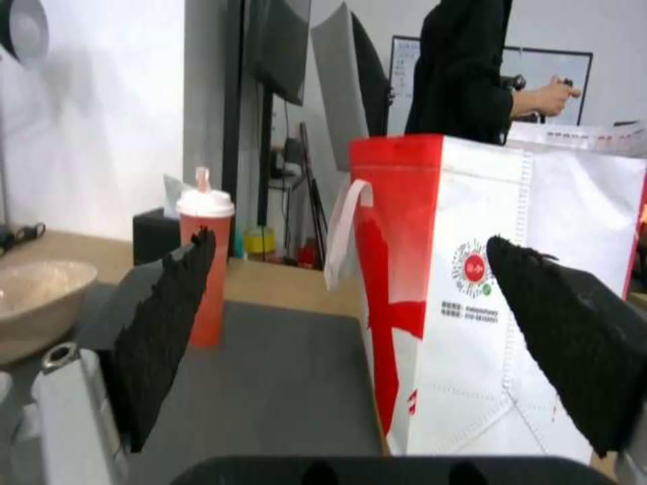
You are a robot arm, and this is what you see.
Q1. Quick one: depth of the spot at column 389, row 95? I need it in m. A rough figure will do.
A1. ~2.07m.

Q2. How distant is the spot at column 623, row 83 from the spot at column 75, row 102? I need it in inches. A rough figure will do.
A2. ~146in.

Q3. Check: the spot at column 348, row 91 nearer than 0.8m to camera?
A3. Nope.

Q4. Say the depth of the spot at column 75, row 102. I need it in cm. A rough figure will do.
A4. ~91cm.

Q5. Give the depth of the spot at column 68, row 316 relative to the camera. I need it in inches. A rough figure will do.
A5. ~19in.

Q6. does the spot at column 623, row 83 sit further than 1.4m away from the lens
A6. Yep.

